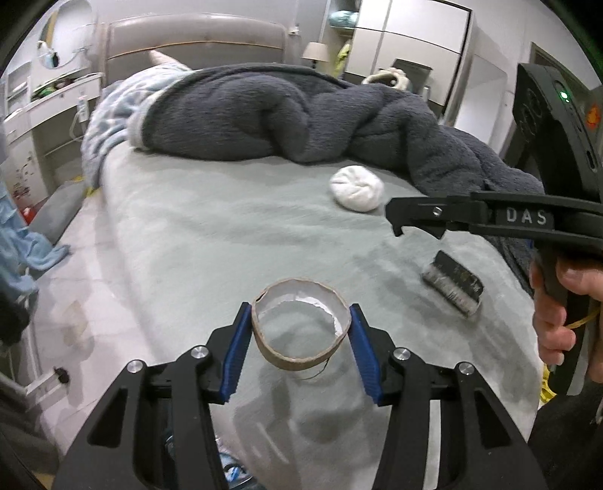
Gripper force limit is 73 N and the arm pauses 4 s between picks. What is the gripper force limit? 73 N
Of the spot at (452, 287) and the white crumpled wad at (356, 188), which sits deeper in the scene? The white crumpled wad, I'd say.
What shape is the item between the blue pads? It is a round, hollow ring.
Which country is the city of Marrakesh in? Marrakesh is in Morocco.
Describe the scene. A bedroom is seen from a gripper that is holding a tape-like ring over a bed with a pale sheet. A bunched dark grey blanket, a white wad and a brush-like item lie on the bed. A hand holds a black device on the right, and furniture stands in the background.
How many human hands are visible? One hand is visible, on the right side.
